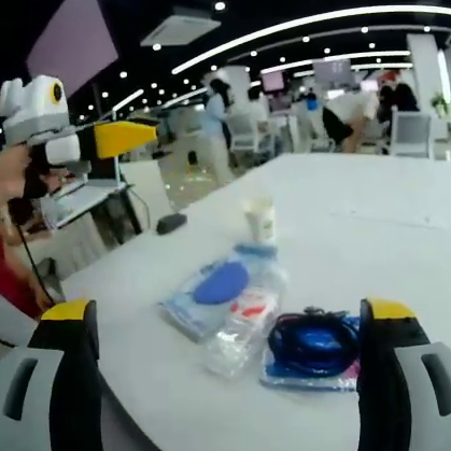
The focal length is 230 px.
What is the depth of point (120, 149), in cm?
17.3
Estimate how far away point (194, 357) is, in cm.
25.4
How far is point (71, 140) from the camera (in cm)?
15.7
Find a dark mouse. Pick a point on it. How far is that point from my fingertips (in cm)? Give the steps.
Where the fingertips would meet: at (245, 296), depth ≈ 12.8 cm
Dark mouse: at (168, 223), depth ≈ 62.7 cm
Forward = object depth − fingertip depth = 62.7 − 12.8 = 49.9 cm
Right of the fingertips ≈ -17.5 cm
Down from the fingertips ≈ 0.0 cm
Straight-line distance = √(forward² + right² + down²) = √(49.9² + (-17.5)² + 0.0²) = 52.9 cm
